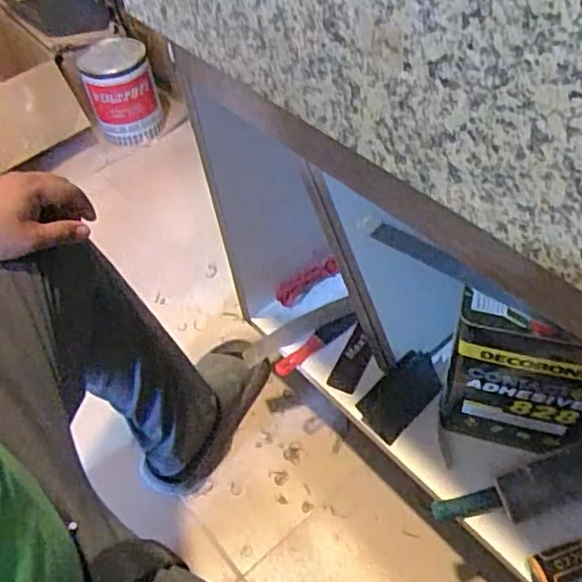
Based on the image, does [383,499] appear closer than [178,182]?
Yes

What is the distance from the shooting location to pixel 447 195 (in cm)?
37.8

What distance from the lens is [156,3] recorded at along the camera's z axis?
533 mm

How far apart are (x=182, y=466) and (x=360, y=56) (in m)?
0.71

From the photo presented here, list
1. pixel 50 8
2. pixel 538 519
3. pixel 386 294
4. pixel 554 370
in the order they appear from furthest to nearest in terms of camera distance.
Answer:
pixel 50 8, pixel 386 294, pixel 538 519, pixel 554 370

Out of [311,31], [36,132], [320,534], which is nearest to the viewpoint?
[311,31]

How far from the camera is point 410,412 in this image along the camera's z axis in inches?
31.66

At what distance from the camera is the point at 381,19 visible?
1.102 feet

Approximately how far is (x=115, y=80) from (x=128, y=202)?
29.3 cm

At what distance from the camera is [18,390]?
1.748ft

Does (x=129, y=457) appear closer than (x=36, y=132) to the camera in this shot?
Yes

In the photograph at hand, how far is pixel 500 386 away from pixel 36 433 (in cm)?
47.8

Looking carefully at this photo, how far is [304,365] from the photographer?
90.4 cm

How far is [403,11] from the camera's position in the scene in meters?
0.32

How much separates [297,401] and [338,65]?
73.9 centimetres

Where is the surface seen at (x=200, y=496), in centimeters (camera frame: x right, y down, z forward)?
(-13.9, 31.6, 95.8)

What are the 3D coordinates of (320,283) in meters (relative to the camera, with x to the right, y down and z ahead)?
(0.047, -0.012, 0.987)

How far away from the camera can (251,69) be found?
47.3 cm

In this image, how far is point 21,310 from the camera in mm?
582

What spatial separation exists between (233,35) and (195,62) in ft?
0.33

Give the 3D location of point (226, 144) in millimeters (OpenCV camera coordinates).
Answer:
(-78, -177, 750)

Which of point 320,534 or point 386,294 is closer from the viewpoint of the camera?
point 386,294

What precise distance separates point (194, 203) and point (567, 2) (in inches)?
54.46
